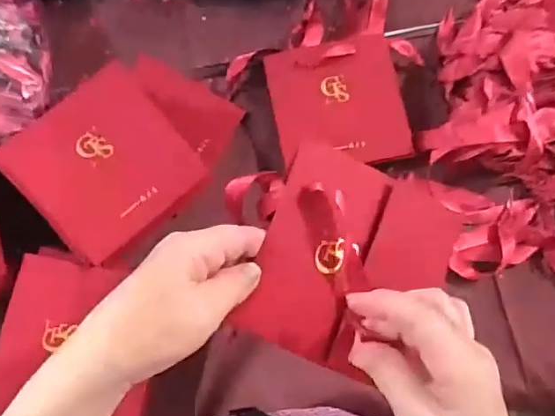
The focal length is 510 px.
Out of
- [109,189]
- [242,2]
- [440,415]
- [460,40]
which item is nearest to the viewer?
[440,415]

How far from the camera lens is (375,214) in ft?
1.18

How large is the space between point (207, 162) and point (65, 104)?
0.532ft

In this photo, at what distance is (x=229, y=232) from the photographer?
302 mm

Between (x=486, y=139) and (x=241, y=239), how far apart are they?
1.134ft

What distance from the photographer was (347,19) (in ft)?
2.05

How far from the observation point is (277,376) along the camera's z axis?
51.7 centimetres

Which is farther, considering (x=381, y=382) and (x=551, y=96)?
(x=551, y=96)

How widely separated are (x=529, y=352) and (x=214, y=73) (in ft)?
1.54

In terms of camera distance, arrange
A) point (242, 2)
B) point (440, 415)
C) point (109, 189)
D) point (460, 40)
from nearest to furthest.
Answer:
point (440, 415) < point (109, 189) < point (460, 40) < point (242, 2)

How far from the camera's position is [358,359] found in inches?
11.88

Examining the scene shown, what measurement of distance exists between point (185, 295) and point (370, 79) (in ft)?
1.28

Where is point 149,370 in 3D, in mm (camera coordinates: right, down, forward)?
(-67, 85, 269)

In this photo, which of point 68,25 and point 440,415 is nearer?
point 440,415

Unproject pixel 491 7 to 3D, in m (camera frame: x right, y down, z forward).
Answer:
(0.247, -0.231, 0.590)

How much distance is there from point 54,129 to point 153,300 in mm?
284

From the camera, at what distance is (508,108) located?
53.9cm

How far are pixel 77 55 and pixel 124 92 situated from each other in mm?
169

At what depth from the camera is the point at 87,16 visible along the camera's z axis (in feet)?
2.03

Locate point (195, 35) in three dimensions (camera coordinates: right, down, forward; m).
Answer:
(-0.100, -0.209, 0.624)

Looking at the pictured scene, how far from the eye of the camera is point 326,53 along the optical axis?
1.878 feet

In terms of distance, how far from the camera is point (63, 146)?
48.6 cm

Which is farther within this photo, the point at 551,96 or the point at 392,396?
the point at 551,96
